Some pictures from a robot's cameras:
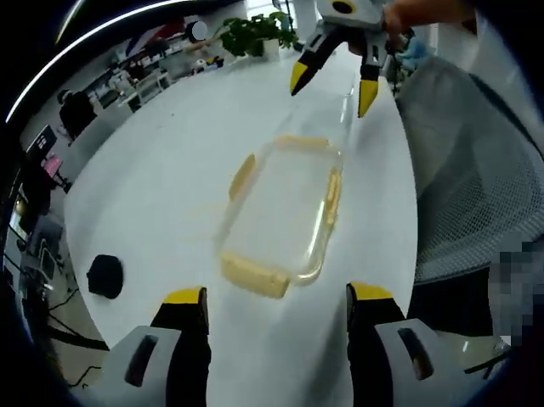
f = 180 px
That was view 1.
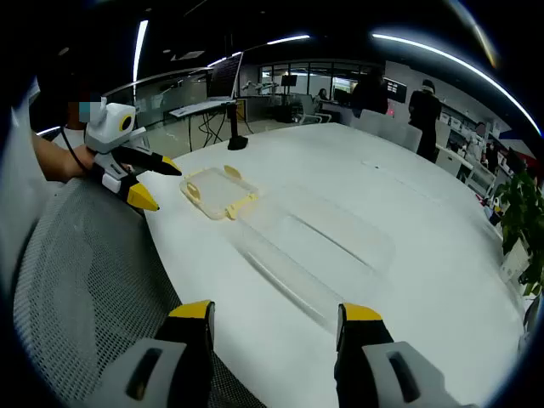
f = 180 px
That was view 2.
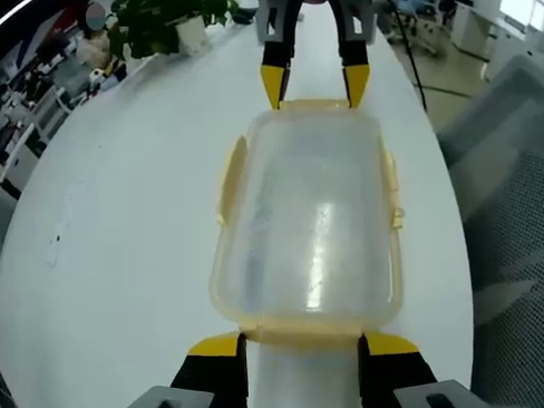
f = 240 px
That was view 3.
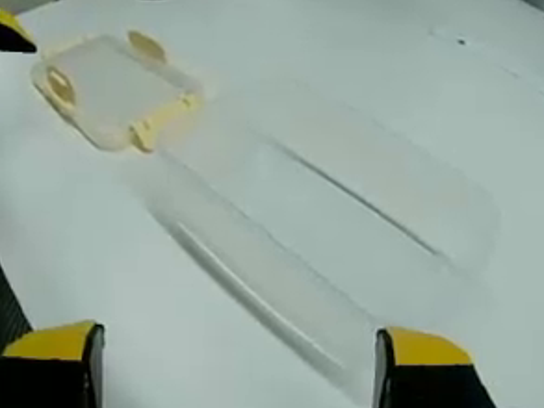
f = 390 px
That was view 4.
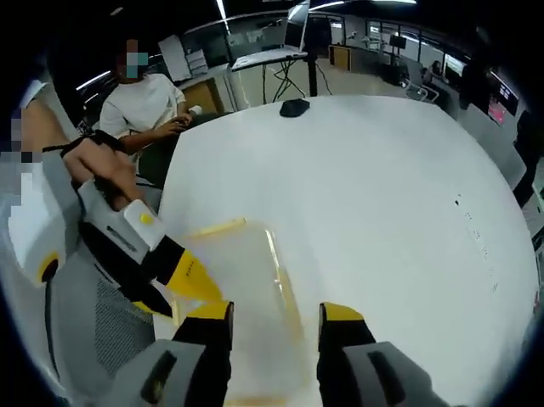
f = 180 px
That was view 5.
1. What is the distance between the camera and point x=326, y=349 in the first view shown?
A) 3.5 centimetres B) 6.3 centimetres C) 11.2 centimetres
C) 11.2 centimetres
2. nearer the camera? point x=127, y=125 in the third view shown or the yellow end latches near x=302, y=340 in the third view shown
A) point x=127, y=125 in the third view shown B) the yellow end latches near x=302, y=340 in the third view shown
B) the yellow end latches near x=302, y=340 in the third view shown
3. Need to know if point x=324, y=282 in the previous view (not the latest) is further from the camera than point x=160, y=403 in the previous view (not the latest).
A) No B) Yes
B) Yes
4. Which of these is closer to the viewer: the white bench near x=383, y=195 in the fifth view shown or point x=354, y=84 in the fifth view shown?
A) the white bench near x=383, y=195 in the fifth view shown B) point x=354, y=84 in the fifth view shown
A) the white bench near x=383, y=195 in the fifth view shown
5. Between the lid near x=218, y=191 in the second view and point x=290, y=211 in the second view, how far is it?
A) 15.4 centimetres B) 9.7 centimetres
A) 15.4 centimetres
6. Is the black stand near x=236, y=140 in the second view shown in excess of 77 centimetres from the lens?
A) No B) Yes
A) No
